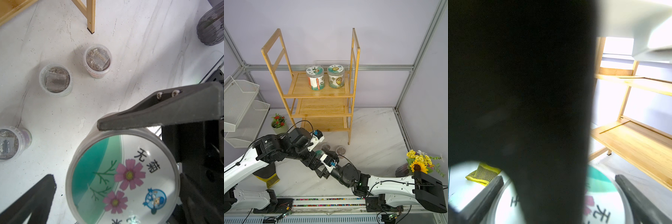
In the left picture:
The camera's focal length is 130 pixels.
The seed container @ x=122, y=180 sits 0.9 centimetres from the gripper's fingertips.
